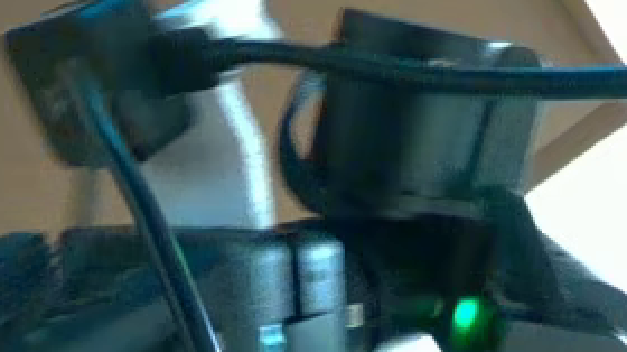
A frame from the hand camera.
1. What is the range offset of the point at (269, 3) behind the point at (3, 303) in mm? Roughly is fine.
565
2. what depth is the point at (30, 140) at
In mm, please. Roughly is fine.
763
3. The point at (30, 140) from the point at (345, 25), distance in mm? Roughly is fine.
613
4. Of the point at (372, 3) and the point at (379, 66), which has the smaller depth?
point at (379, 66)
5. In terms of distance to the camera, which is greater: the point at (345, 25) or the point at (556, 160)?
point at (556, 160)
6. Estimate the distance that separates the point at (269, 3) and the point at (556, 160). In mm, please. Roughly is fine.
351
